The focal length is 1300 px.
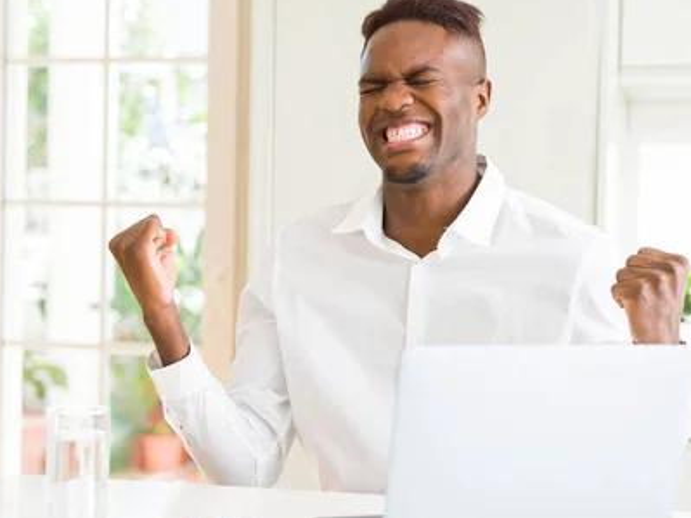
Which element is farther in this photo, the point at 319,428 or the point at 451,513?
the point at 319,428

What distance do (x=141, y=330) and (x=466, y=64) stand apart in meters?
1.87

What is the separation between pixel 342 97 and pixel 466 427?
187 centimetres

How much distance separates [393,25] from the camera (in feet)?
7.13

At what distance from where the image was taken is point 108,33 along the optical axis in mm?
3439

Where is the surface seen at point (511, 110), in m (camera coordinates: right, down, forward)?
(0.37, -0.34, 2.92)

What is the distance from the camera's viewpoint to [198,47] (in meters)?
4.46

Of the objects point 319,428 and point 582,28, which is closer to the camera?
point 319,428

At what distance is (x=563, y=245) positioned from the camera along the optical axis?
216 cm

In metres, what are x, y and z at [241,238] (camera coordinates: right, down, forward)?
(-0.25, -0.05, 3.16)

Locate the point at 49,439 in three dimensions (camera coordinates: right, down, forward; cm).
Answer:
(-31, 19, 134)

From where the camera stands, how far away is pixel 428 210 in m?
2.24

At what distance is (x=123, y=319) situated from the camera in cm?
380

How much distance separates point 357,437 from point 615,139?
1.30 meters

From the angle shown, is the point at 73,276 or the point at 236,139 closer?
the point at 236,139

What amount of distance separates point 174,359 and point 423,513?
75cm

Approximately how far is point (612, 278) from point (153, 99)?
5.81ft

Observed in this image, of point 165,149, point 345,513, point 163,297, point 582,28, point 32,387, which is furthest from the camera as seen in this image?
point 32,387

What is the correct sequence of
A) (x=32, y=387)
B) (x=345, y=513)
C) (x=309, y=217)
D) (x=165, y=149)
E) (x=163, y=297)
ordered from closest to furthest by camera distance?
(x=345, y=513), (x=163, y=297), (x=309, y=217), (x=165, y=149), (x=32, y=387)

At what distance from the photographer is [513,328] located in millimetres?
2148

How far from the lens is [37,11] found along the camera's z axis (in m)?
3.71

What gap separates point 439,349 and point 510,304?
3.01 feet

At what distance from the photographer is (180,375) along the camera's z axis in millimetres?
1915
